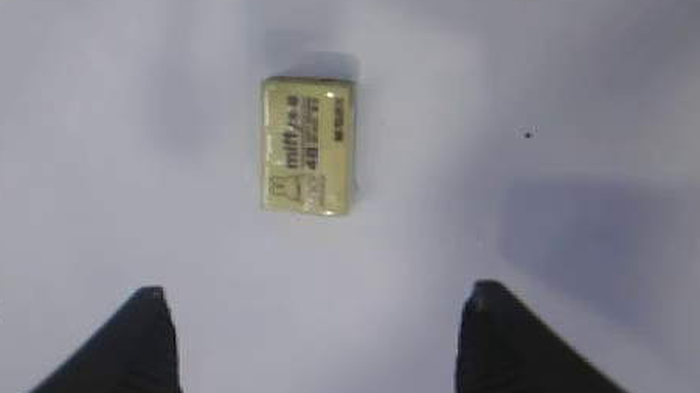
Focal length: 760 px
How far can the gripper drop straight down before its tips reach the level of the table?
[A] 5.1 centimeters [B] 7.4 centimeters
[B]
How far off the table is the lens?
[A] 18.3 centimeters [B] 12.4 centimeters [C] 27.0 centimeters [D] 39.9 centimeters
[A]
